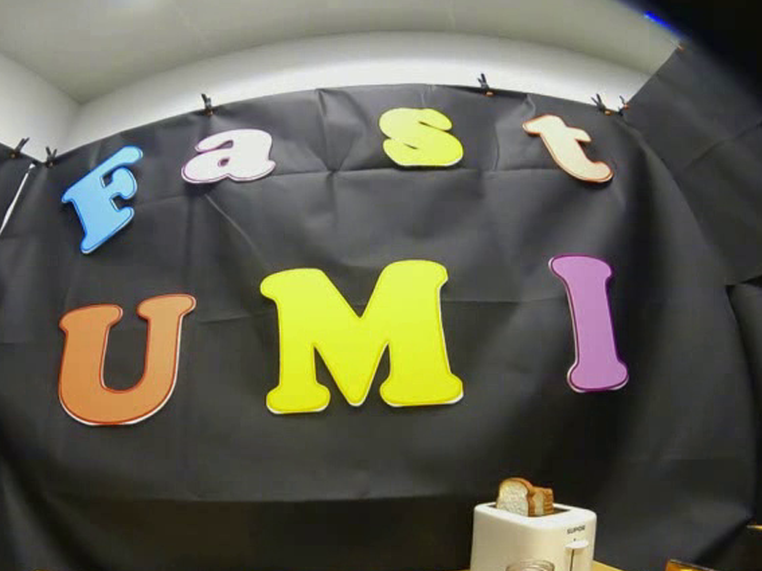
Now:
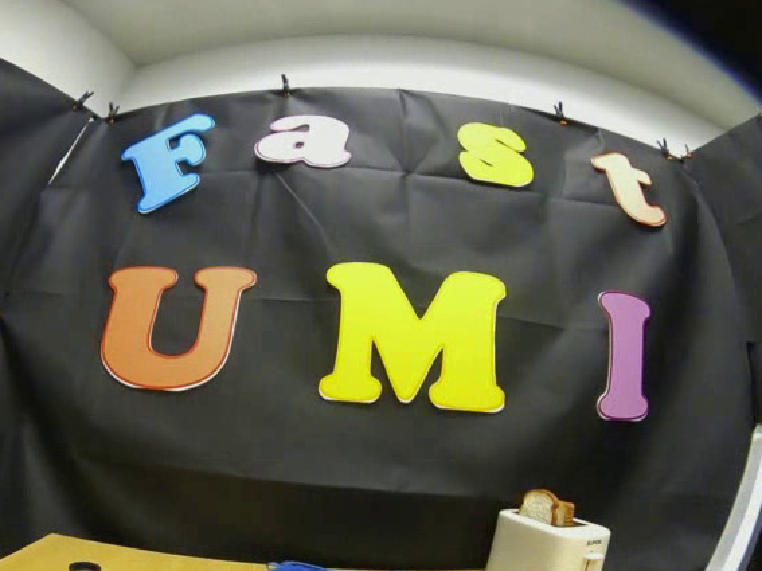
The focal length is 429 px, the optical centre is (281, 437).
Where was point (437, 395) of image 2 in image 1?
[389, 393]
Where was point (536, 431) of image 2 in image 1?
[506, 416]
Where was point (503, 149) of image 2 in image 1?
[428, 130]
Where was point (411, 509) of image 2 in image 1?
[381, 515]
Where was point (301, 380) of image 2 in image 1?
[249, 397]
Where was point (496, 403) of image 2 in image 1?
[454, 393]
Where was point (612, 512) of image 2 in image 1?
[609, 491]
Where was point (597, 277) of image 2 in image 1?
[547, 244]
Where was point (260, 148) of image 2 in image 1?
[187, 171]
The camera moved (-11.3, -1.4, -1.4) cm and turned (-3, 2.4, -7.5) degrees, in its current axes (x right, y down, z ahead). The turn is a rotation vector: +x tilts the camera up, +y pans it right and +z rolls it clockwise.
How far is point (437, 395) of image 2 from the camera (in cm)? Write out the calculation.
In image 1: (389, 393)
Lens distortion: too large to triangulate
Depth ≈ 73.6 cm
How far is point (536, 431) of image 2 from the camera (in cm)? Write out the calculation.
In image 1: (506, 416)
Lens distortion: too large to triangulate
Depth ≈ 70.1 cm
